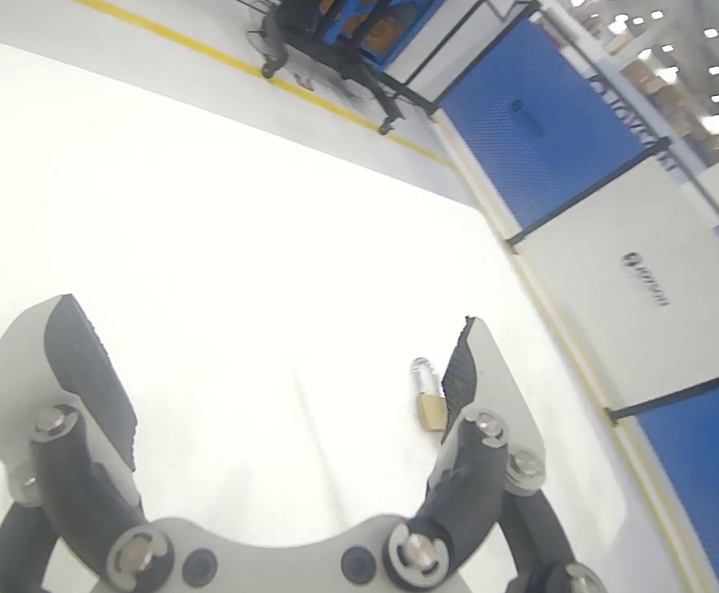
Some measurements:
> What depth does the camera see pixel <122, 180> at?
26.9 cm
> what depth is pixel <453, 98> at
350.3 cm
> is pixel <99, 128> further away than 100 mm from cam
yes
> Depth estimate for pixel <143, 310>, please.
23.2 cm
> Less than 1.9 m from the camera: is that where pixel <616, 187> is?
no
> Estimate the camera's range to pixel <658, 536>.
251.6 cm
